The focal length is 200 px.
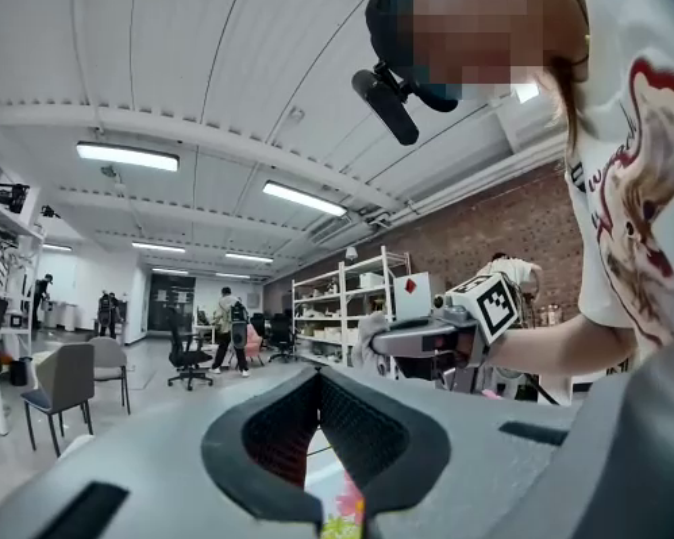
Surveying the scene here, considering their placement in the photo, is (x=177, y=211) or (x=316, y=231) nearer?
(x=177, y=211)

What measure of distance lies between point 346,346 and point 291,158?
3008mm

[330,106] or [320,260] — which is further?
[320,260]

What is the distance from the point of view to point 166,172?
2141 millimetres

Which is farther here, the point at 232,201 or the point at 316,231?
the point at 316,231

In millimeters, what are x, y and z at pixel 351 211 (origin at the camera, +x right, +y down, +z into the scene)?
(281, -1063, 3670)

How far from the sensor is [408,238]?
344.4 cm

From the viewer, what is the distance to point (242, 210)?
3.439m

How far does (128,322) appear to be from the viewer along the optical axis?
11.928 feet

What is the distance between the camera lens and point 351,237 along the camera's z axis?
14.087 feet

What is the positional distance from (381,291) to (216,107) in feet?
10.656

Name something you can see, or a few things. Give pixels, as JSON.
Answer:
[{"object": "flowers", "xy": [346, 526]}]

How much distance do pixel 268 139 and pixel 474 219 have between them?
2854 mm

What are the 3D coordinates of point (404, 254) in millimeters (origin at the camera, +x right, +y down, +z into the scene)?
(1140, -249, 3398)

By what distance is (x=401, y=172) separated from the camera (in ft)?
8.965

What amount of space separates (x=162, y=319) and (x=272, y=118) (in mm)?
5800

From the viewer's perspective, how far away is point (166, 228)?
12.206ft

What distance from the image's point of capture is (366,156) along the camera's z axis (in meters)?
2.403
